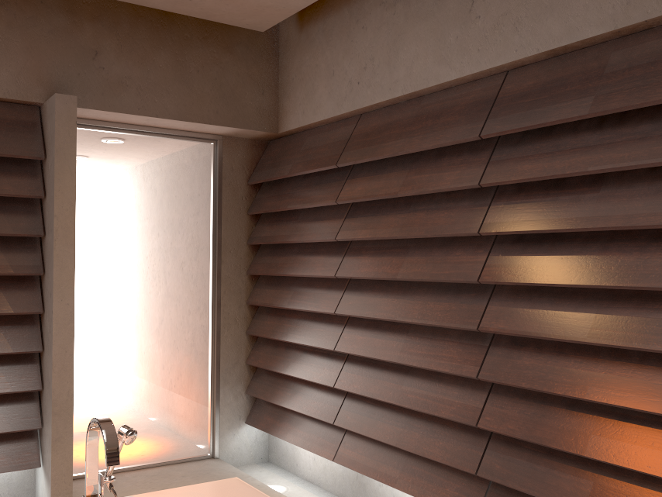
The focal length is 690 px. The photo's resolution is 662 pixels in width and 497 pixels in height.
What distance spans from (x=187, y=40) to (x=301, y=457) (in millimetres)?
2502

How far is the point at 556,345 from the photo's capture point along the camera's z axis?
251 cm

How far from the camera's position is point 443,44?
3018 millimetres

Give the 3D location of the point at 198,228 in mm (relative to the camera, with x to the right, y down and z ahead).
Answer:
(-814, -123, 4186)

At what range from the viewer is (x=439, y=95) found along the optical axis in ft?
10.3

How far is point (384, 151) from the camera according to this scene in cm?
322

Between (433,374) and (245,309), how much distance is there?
1646 millimetres

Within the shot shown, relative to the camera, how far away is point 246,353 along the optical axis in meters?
4.33

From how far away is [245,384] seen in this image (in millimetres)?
4320

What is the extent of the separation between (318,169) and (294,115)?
20.7 inches

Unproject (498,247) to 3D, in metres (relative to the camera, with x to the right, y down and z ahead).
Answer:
(0.66, 0.00, 2.73)

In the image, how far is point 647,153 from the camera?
217 cm

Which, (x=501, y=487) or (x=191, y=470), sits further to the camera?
(x=191, y=470)

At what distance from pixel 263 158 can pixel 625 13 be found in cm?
248

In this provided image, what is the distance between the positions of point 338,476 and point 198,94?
228 cm

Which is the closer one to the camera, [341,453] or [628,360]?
[628,360]

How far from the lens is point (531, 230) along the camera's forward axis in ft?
8.22

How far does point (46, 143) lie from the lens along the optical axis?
3.35m

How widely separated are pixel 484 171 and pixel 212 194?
201 cm

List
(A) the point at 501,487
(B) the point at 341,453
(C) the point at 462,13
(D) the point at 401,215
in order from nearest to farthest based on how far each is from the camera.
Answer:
(A) the point at 501,487 < (C) the point at 462,13 < (D) the point at 401,215 < (B) the point at 341,453

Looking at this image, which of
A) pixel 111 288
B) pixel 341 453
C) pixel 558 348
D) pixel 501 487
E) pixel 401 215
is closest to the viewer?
pixel 558 348

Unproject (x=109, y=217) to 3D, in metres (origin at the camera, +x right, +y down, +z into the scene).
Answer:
(-1.26, -0.18, 3.88)

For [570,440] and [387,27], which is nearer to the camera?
[570,440]
